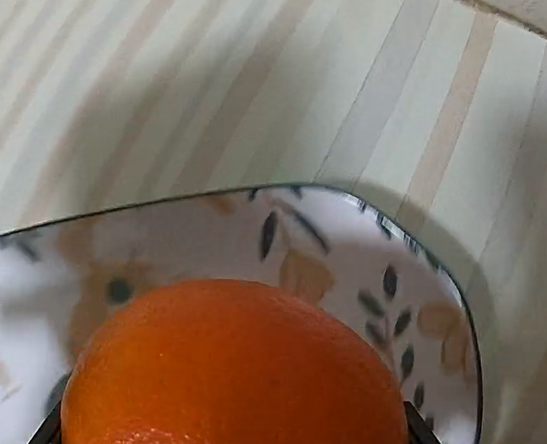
Input: The spot at pixel (53, 441) is how far from the spot at pixel (356, 295) (centimeters)? Digits only.
Output: 11.7
Input: Any idea how far the spot at pixel (35, 71) is from the spot at pixel (189, 222) (centimeters)? Digits only.
Output: 18.1
Input: The spot at pixel (35, 71) is how far from the camera (centimeters)? Digits only.
Output: 24.7
Input: How far is the spot at pixel (141, 418) to the spot at pixel (444, 404) (centimeters)? Digits only.
Output: 10.9
Input: Depth of the spot at pixel (476, 385) from the viewer (centimeters)? Digits only.
Output: 12.6
